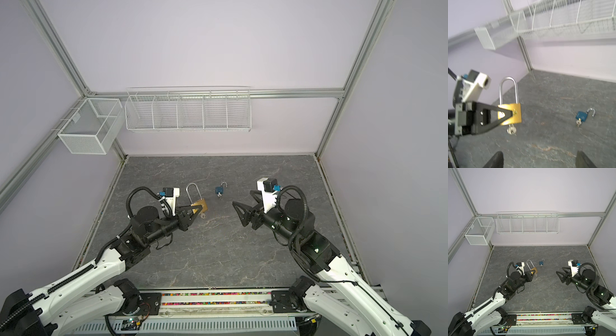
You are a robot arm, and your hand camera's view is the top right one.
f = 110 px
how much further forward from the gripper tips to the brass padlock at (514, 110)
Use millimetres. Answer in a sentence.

The approach-axis offset between the TCP and the brass padlock at (514, 110) is 163 millimetres.

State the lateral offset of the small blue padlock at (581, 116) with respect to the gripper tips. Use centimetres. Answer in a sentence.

The off-center distance of the small blue padlock at (581, 116) from the gripper centerline is 17.7 centimetres to the right.

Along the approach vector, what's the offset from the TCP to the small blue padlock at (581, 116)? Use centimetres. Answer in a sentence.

The small blue padlock at (581, 116) lies ahead of the gripper tips, along the gripper axis, by 30.2 centimetres.

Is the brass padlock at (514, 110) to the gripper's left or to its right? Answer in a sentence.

With the gripper as reference, the brass padlock at (514, 110) sits to the left.

